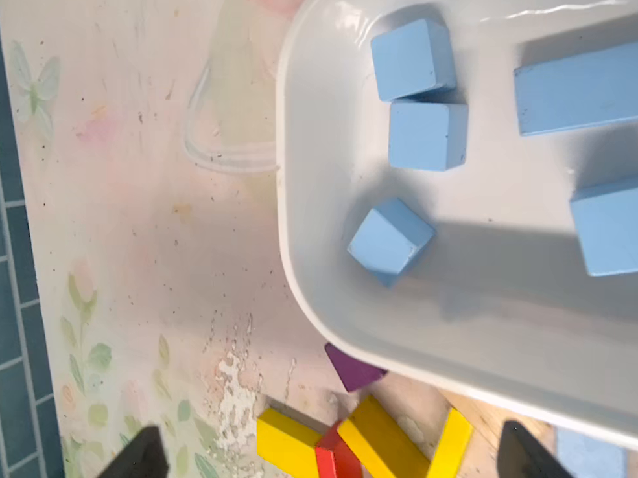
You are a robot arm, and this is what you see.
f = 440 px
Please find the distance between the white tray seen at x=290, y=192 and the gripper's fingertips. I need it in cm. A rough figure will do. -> 13
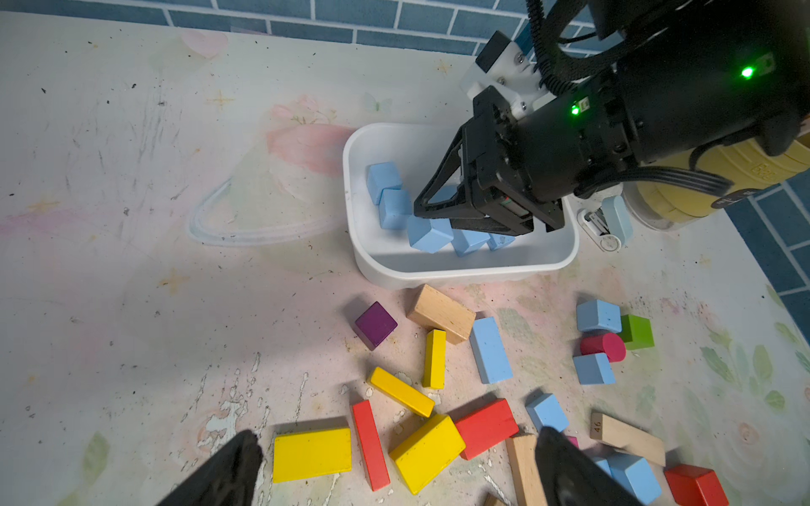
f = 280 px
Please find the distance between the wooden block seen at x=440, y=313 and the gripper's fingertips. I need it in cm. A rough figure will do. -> 19
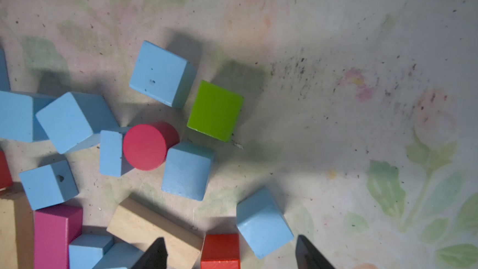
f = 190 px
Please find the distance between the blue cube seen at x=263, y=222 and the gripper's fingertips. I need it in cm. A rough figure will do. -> 4
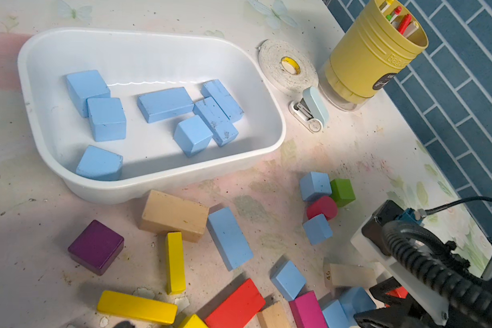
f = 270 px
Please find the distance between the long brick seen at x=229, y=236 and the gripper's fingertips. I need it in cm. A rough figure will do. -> 20
